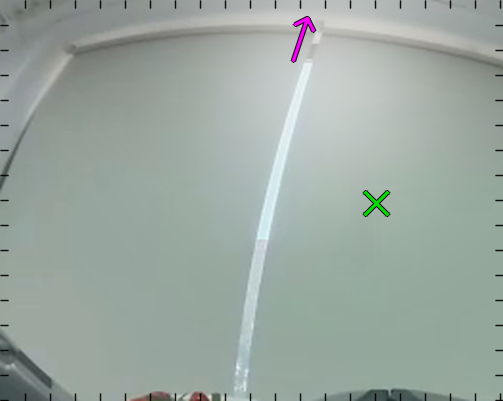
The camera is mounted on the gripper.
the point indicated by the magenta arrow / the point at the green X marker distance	110.9cm
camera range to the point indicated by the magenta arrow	144.3cm
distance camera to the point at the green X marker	93.9cm
